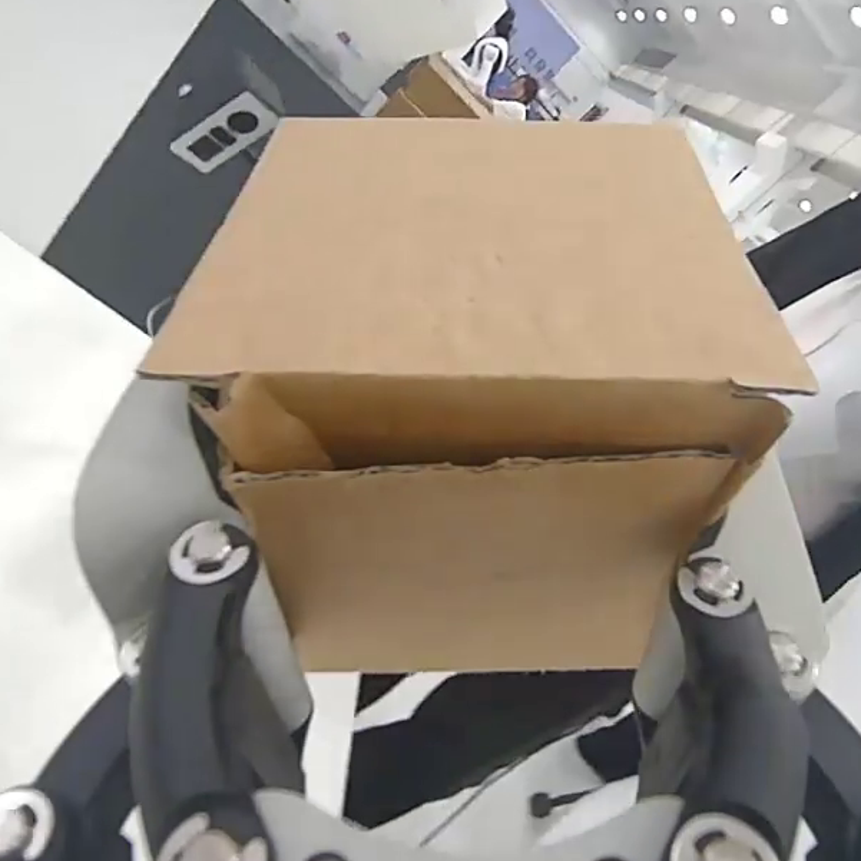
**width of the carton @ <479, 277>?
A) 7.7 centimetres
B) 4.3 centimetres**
A) 7.7 centimetres

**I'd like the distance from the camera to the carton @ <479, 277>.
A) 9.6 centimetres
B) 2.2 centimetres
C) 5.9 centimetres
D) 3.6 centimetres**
A) 9.6 centimetres

